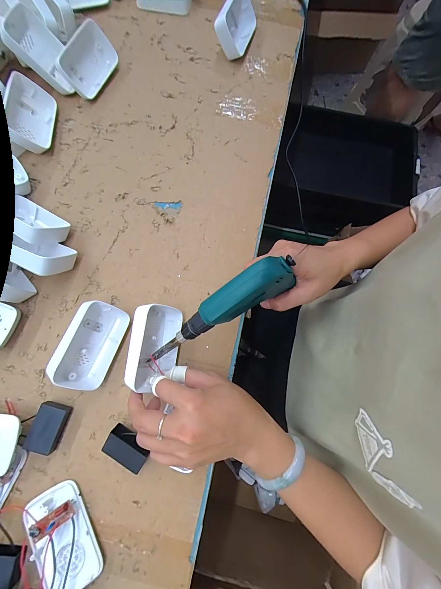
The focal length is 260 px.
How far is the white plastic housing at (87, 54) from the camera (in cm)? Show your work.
Edges: (107, 37), (71, 86)
True size: about 9.2 cm
Apparent size = sqrt((107 - 71)^2 + (86 - 37)^2) = 61 px
Depth = focal length * true size / apparent size = 260 * 9.2 / 61 = 39.2 cm
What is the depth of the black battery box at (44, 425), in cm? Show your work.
Edges: (58, 403), (36, 453)
True size: about 6.3 cm
Apparent size = sqrt((58 - 36)^2 + (453 - 403)^2) = 55 px
Depth = focal length * true size / apparent size = 260 * 6.3 / 55 = 29.8 cm
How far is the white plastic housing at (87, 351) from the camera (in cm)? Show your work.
Edges: (109, 304), (67, 388)
True size: about 11.1 cm
Apparent size = sqrt((109 - 67)^2 + (388 - 304)^2) = 94 px
Depth = focal length * true size / apparent size = 260 * 11.1 / 94 = 30.7 cm
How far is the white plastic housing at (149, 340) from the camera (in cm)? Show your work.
Edges: (160, 304), (145, 393)
True size: about 10.6 cm
Apparent size = sqrt((160 - 145)^2 + (393 - 304)^2) = 90 px
Depth = focal length * true size / apparent size = 260 * 10.6 / 90 = 30.6 cm
